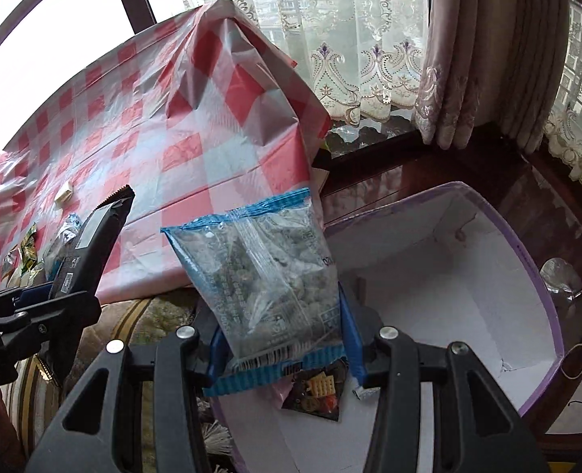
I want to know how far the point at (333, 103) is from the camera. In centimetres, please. 89.0 cm
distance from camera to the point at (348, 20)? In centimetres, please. 59.1 cm
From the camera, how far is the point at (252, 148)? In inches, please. 9.7 in
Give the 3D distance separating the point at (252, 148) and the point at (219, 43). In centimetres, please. 16.7 cm
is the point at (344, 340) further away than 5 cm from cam Yes
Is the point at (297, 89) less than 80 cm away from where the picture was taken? Yes
